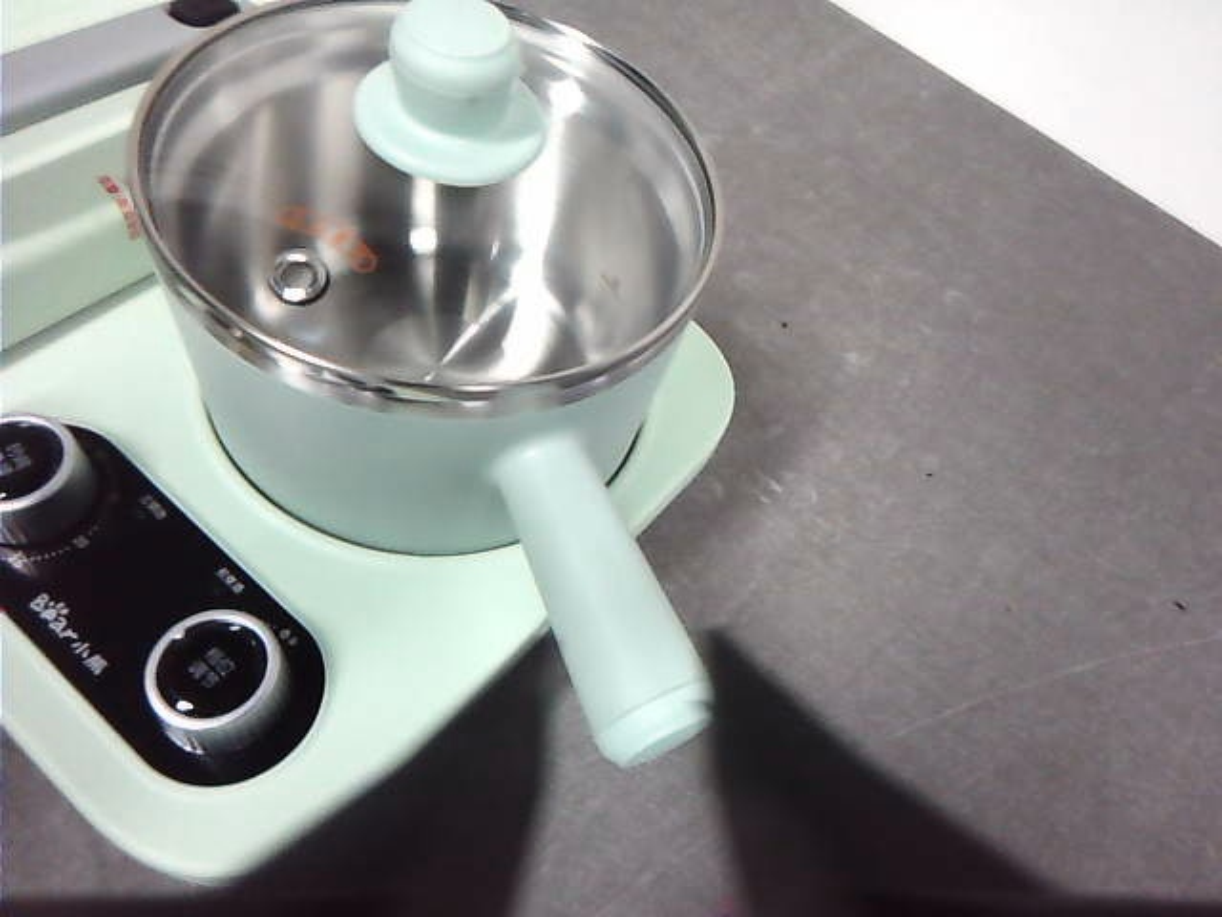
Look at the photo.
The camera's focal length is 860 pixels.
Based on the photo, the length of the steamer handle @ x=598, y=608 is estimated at 3.3 inches.
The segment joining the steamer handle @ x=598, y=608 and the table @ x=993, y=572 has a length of 9.8 inches.
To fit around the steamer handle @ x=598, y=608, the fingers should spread 1.2 inches.
